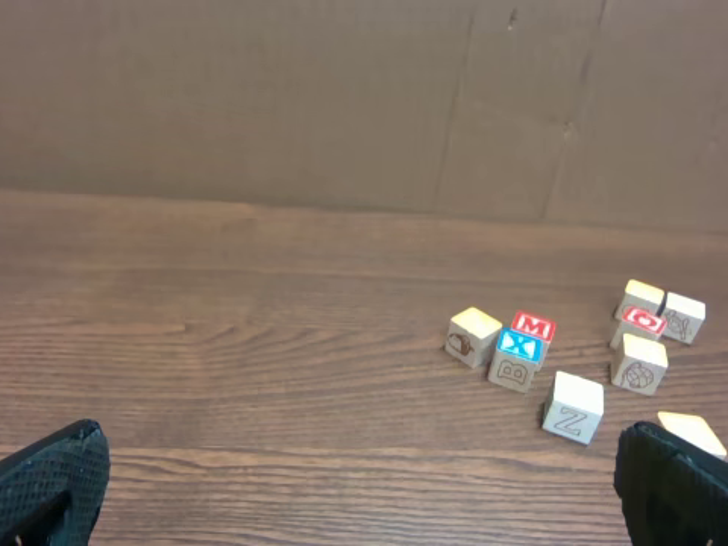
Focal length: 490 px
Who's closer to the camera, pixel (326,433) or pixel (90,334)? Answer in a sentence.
Pixel (326,433) sits closer.
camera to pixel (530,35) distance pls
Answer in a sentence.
I'd say 547 millimeters.
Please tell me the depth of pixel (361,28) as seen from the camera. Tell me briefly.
Depth: 533 millimeters.
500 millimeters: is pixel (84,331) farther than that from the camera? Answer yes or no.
No.
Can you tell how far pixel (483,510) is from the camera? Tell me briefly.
Maybe 277 millimeters.
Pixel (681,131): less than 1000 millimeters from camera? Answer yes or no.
Yes.
